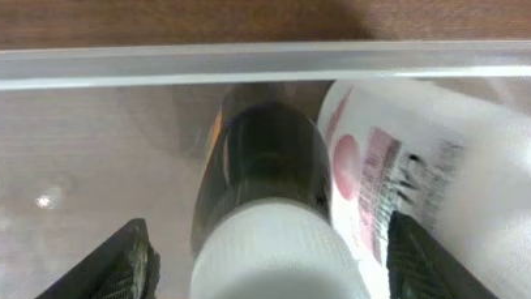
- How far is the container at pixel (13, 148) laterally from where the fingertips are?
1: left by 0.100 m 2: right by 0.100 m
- 1
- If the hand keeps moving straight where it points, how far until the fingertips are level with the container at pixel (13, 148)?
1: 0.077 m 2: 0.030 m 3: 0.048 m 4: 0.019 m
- 1
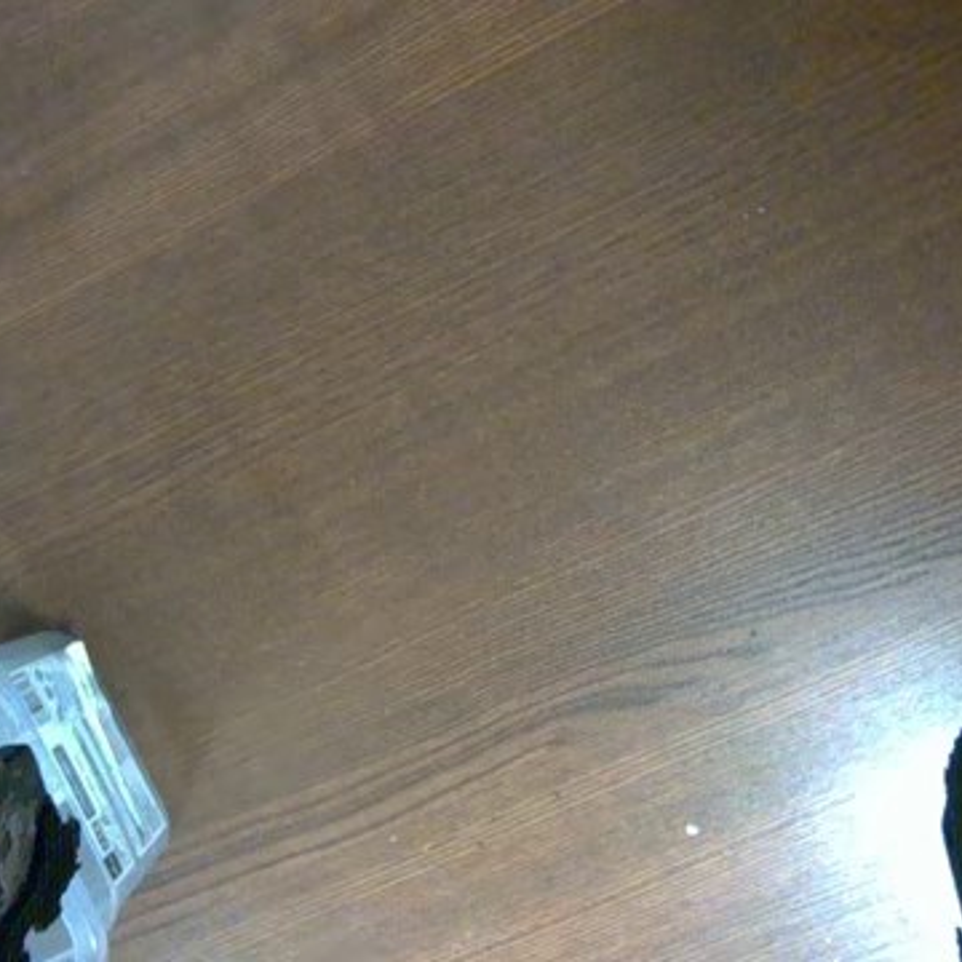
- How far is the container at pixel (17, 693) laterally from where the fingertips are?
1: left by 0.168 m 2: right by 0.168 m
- 1
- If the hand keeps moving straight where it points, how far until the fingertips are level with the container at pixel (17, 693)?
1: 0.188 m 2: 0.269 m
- 1
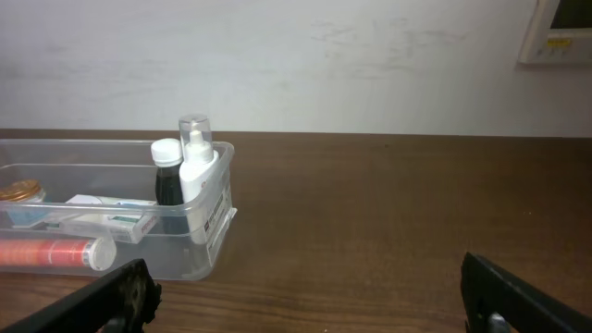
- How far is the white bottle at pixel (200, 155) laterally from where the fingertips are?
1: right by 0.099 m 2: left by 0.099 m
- 2
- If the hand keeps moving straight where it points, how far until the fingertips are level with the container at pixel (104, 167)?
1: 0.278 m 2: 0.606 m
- 1
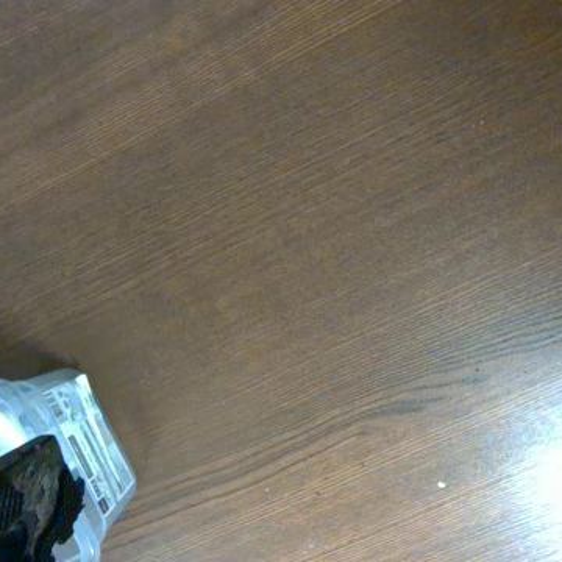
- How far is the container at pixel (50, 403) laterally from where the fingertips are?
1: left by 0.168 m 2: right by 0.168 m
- 1
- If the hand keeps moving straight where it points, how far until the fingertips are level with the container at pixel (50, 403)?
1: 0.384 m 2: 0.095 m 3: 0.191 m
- 3
